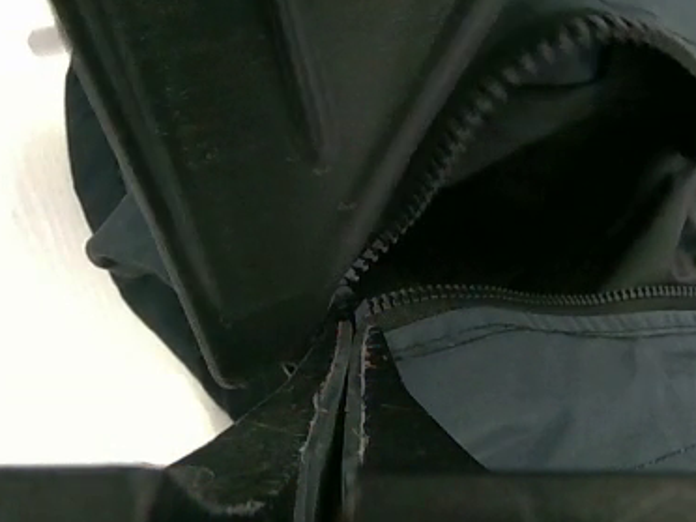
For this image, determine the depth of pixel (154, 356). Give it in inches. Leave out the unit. 11
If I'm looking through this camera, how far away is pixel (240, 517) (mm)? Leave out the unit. 42
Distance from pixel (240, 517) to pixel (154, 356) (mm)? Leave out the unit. 252
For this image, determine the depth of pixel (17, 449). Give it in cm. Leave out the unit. 26
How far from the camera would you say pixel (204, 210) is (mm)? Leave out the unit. 90
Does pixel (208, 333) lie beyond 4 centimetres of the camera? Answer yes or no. yes
